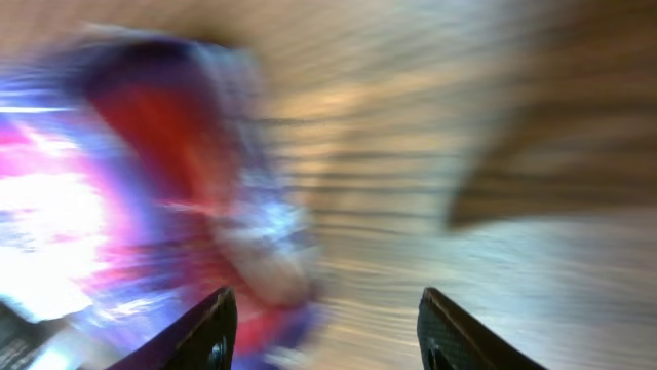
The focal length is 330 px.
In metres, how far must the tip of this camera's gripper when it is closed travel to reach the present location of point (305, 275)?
0.056

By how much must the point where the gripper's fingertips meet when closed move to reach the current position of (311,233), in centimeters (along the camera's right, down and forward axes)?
(-0.5, -1.5, 3.9)

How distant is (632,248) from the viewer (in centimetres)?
8.4

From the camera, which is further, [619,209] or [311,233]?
[311,233]

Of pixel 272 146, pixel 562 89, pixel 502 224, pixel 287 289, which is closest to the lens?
pixel 562 89

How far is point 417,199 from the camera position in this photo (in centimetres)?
10.4

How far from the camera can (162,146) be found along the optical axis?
0.108 meters

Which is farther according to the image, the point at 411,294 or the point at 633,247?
the point at 411,294

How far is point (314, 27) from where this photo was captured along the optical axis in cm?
8.9

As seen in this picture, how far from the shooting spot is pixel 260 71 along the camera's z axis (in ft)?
0.340

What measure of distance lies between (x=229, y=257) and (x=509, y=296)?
9.9 cm

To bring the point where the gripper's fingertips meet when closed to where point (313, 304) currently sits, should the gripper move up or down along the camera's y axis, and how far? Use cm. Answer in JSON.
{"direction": "down", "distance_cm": 2.3}

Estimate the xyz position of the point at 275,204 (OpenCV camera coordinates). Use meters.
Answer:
(-0.019, 0.008, 0.126)

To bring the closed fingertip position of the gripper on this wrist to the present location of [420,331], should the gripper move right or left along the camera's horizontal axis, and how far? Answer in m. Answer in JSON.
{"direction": "right", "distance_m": 0.027}

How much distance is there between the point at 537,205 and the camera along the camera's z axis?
88mm

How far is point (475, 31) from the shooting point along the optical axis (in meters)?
0.074

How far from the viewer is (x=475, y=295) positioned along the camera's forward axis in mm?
114

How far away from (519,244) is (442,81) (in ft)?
0.174

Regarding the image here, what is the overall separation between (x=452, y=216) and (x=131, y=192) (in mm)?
105

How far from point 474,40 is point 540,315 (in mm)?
88

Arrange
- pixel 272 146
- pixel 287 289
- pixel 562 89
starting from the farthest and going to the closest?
pixel 287 289
pixel 272 146
pixel 562 89

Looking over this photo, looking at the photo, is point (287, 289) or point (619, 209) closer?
point (619, 209)

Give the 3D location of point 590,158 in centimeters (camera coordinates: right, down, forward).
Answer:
(6.2, -0.6, 7.7)

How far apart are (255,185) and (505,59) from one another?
0.281 feet

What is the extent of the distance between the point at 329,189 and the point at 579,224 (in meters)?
0.073

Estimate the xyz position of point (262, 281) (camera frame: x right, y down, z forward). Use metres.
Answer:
(-0.026, 0.040, 0.136)

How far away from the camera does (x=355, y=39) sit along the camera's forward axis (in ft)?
0.282
